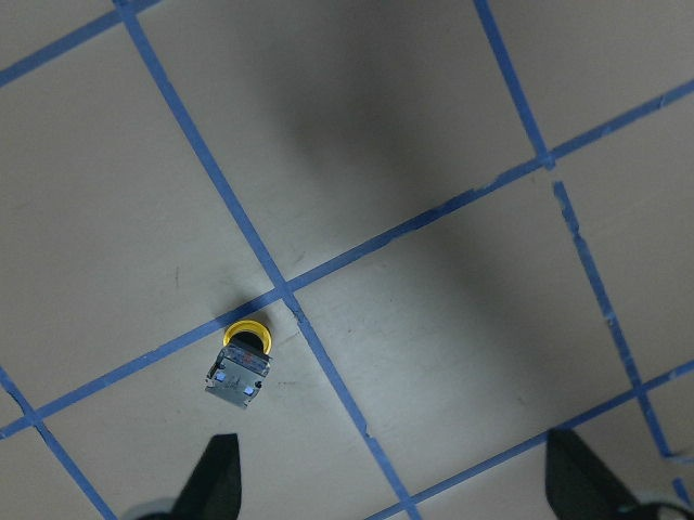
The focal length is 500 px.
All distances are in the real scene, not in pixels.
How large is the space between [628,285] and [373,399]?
24.6 centimetres

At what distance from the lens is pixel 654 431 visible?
479mm

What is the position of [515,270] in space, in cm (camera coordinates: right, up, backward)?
(14.1, -0.7, -43.0)

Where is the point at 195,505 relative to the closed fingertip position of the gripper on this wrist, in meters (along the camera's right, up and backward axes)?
(-0.046, 0.004, 0.049)

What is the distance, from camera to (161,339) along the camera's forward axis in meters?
0.420

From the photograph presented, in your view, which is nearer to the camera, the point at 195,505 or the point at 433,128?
the point at 195,505

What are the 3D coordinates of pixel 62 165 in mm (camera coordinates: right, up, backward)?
(-219, 74, -382)

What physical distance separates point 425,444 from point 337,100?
0.313 metres

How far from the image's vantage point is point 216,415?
440 mm

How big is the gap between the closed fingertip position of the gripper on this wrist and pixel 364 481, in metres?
0.340

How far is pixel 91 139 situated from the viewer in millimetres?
379

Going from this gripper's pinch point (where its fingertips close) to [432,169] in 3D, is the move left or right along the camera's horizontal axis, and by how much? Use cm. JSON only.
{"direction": "right", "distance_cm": 5.4}

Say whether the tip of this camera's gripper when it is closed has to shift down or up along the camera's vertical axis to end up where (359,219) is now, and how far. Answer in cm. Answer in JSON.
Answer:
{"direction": "up", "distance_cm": 9.2}

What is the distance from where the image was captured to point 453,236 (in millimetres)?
419

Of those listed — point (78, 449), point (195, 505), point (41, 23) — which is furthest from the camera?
point (78, 449)

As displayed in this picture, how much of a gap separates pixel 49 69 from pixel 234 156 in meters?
0.145

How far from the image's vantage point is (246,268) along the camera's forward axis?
41.2cm

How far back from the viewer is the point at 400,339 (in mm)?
437

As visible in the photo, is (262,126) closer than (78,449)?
Yes

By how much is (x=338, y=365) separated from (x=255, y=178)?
0.573 ft

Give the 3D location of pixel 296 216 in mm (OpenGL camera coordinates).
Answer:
(-43, 37, -405)

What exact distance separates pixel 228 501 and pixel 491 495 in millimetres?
419

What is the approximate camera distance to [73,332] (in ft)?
1.354

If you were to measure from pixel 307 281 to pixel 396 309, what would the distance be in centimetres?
8.0

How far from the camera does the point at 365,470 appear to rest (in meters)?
0.464

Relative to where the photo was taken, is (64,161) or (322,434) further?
(322,434)

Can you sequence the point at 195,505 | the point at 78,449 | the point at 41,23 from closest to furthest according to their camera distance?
1. the point at 195,505
2. the point at 41,23
3. the point at 78,449
